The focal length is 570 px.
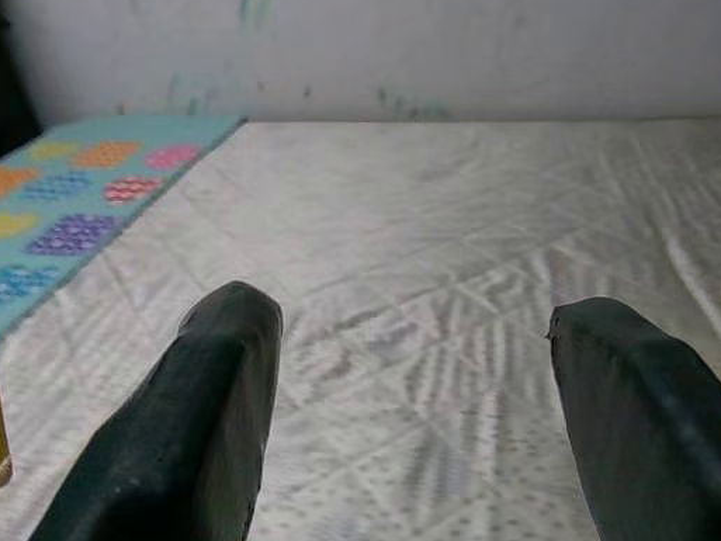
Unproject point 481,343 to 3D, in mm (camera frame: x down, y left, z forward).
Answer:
(86, -141, 670)

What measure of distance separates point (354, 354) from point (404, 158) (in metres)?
0.580

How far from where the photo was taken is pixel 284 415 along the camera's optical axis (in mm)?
602

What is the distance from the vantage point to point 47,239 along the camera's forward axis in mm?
989

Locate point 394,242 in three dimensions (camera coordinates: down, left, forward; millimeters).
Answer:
(-42, -51, 878)

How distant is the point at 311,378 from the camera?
2.120ft

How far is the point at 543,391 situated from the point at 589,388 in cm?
54.9

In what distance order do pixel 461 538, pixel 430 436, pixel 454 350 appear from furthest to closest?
pixel 454 350
pixel 430 436
pixel 461 538

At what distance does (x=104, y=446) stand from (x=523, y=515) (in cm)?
49.3

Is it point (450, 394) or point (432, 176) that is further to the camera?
point (432, 176)

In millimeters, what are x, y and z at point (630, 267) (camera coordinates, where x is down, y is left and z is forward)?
(-3, -366, 775)

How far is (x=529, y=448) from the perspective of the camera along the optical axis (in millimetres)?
539

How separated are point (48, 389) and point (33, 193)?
0.629 metres

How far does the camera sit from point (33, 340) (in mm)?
757

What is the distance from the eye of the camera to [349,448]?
0.559 m

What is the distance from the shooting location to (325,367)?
25.98 inches

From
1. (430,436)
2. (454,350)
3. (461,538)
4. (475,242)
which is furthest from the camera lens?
(475,242)

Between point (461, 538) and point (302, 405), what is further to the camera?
point (302, 405)

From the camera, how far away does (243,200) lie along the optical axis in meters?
1.049

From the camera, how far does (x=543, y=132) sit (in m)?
1.190

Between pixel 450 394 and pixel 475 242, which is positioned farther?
pixel 475 242

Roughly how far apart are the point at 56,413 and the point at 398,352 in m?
0.388

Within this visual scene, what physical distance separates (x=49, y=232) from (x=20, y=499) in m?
0.587
